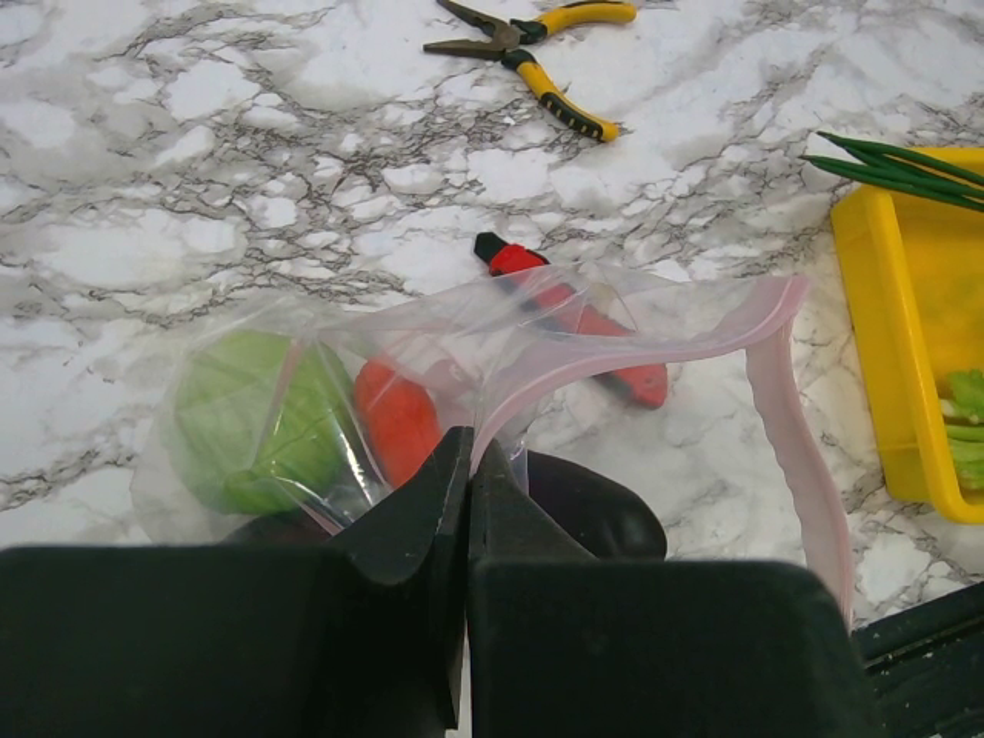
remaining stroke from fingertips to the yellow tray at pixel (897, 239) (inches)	9.2
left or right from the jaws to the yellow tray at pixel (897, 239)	right
